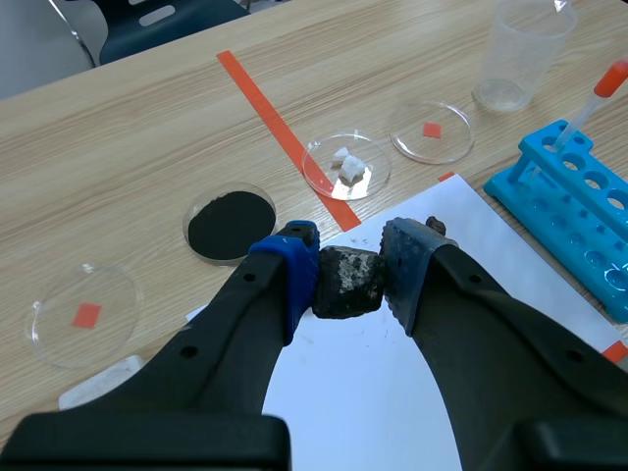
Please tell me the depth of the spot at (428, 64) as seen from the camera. 19.4 inches
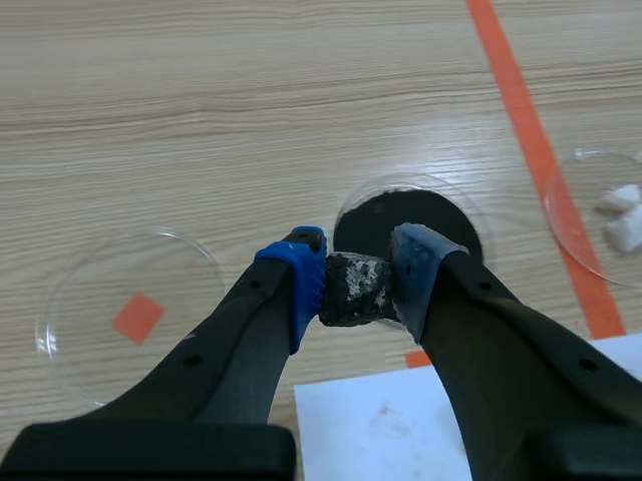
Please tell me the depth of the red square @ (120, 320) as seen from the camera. 8.0 inches
